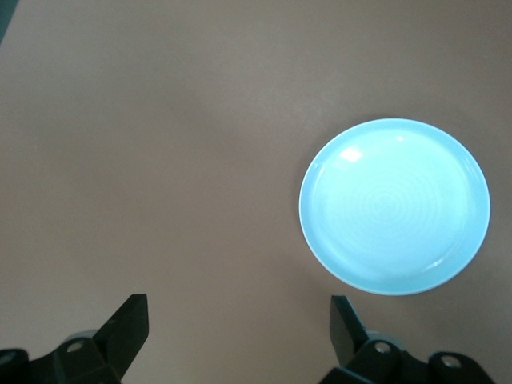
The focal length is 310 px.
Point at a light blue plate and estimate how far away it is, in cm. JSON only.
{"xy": [395, 204], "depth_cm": 33.5}
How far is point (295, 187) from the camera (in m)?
0.371
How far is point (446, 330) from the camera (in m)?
0.329
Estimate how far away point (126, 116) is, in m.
0.441
